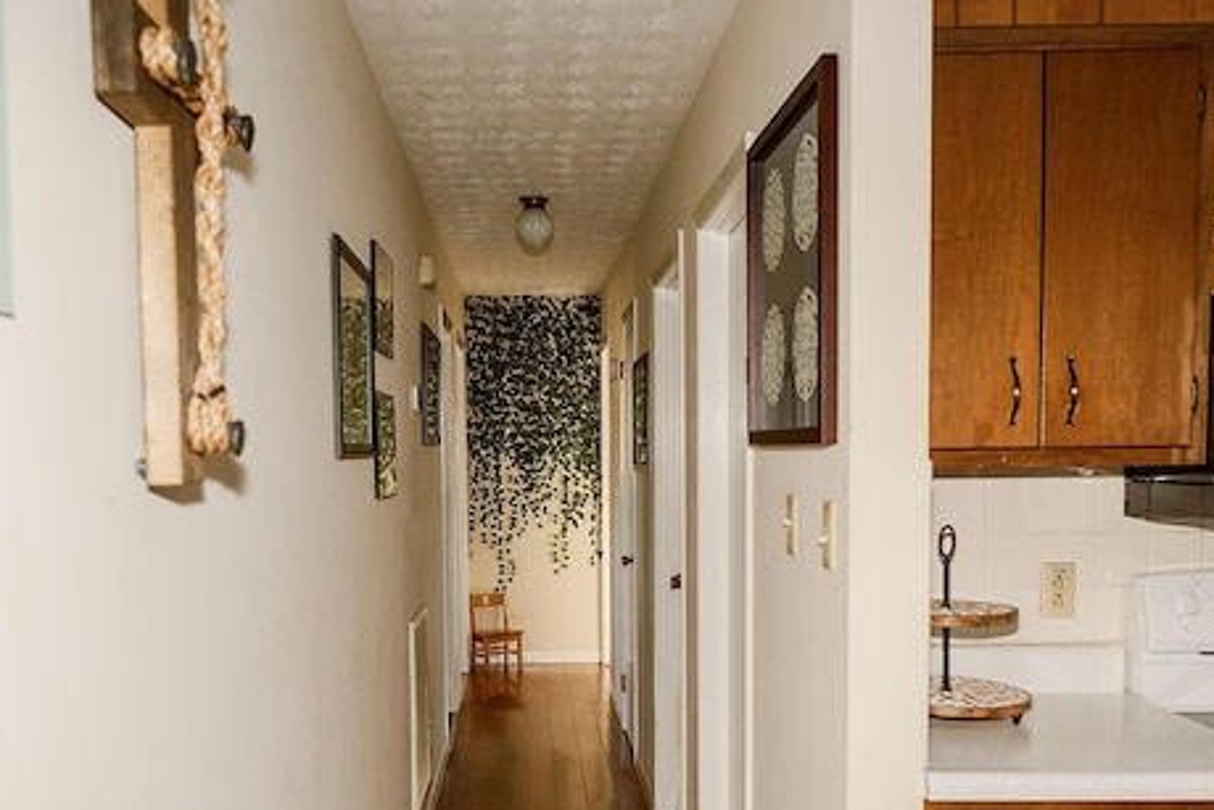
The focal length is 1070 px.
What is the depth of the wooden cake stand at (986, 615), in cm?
211.1
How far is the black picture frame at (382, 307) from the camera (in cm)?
308.1
